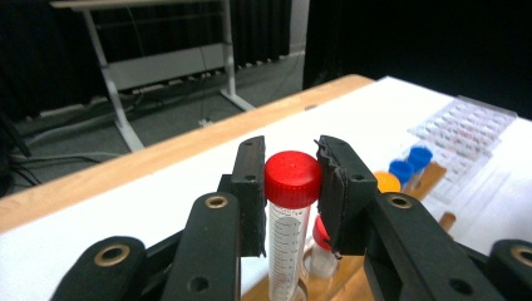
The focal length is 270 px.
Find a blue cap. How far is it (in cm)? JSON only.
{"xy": [419, 157], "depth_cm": 21.1}
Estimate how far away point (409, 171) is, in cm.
19.6
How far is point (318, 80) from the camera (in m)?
1.62
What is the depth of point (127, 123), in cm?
161.2
